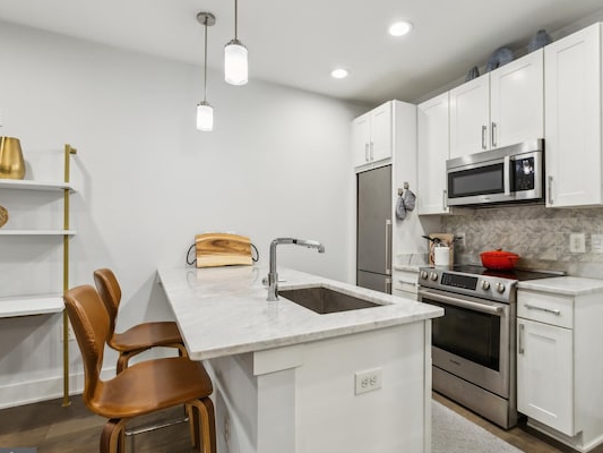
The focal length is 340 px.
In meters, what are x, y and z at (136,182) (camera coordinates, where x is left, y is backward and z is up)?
(1.35, -2.91, 0.36)

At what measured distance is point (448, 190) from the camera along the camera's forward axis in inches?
115

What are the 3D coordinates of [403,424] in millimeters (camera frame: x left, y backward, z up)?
(-398, -1305, -770)

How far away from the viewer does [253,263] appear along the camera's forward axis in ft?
10.7

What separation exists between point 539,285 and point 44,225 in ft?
11.1

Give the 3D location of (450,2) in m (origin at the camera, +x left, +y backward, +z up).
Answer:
(-0.96, -2.17, 1.43)

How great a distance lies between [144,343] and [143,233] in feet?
4.15

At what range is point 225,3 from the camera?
89.2 inches

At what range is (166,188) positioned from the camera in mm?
3008

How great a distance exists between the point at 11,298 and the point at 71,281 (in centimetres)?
35

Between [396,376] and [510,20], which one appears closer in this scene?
[396,376]

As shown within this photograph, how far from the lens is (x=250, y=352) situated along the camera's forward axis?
1069 mm

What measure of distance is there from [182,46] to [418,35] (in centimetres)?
185

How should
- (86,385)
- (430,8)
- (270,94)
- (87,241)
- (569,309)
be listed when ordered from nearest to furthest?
(86,385), (569,309), (430,8), (87,241), (270,94)

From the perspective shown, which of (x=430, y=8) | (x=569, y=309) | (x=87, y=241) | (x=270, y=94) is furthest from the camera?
(x=270, y=94)

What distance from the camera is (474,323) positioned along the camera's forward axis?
2.27 meters

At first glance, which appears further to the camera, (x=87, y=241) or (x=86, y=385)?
(x=87, y=241)

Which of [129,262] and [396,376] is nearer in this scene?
[396,376]

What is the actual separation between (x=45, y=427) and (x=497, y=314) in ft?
9.65

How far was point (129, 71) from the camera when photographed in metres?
2.92

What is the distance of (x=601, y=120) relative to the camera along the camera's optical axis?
192 cm

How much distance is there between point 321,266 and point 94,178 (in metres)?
2.19

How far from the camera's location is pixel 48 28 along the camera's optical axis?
105 inches
